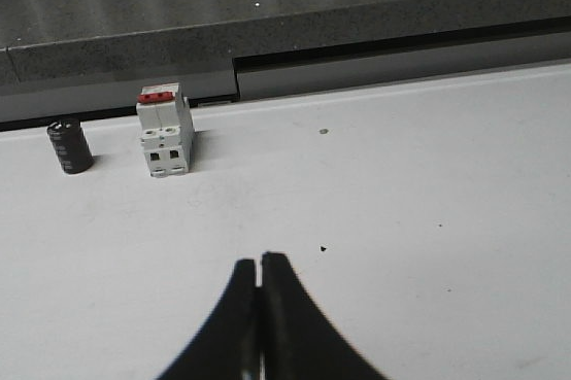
If an outpainting tool extended the scene outward past the white breaker, away from the black cylinder at (66, 133), which border would grow, right or left? right
Quick one: tapping the white breaker to move it nearer the black cylinder at (66, 133). left or right side, as seen in the image? right
